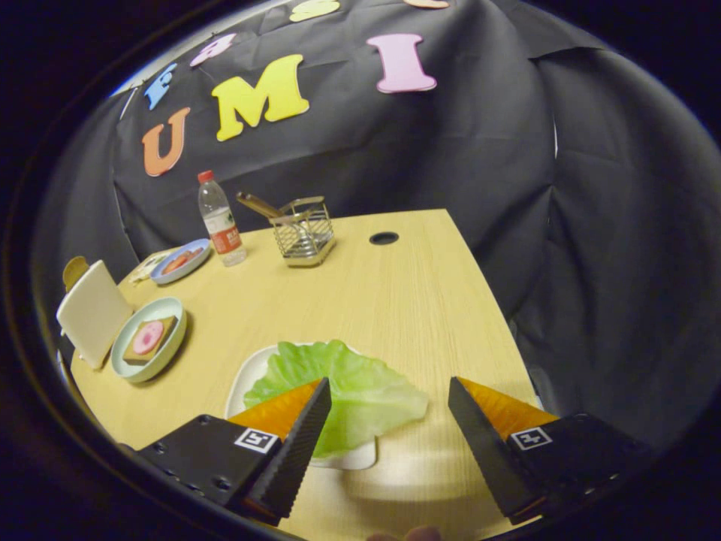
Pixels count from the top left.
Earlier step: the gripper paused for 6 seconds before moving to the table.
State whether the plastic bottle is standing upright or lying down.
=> Standing upright
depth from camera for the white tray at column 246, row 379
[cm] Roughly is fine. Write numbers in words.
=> twenty-two centimetres
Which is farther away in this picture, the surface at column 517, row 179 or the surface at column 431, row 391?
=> the surface at column 517, row 179
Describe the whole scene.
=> A light wooden table holds a lettuce leaf on a white plate, a bowl with bread and a pink topping, a bottle, a wire basket and a few other items. Dark fabric hangs behind it, decorated with large colourful letters. Two black and orange gripper jaws reach in from the bottom of the view.
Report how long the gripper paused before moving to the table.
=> 6 seconds
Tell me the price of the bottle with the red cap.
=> I can't tell what the bottle costs from this photo.
